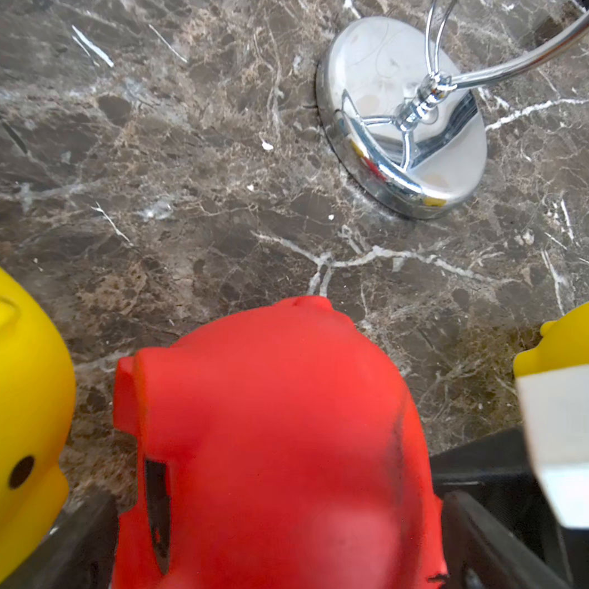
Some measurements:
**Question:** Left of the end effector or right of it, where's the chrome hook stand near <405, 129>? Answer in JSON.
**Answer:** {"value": "right"}

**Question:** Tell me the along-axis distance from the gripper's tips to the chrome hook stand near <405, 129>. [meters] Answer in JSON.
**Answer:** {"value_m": 0.215}

